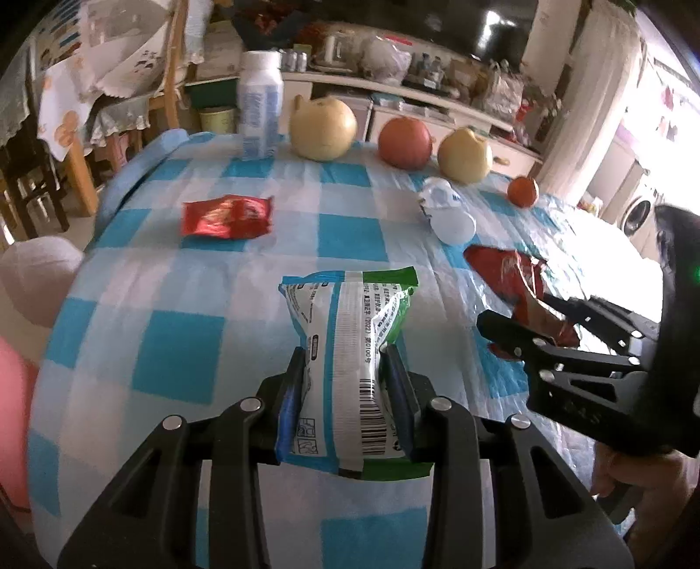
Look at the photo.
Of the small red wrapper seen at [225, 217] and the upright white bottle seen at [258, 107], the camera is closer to the small red wrapper.
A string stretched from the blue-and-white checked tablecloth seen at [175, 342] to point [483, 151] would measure 39.1 cm.
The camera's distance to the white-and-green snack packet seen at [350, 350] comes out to 10.1 cm.
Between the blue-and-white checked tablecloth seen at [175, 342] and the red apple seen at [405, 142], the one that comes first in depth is the blue-and-white checked tablecloth.
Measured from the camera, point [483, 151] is 29.3 cm away.
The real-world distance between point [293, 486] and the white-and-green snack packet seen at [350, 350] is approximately 7.7 cm.
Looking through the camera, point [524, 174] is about 136.7 cm away.
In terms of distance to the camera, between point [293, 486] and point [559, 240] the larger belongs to point [559, 240].
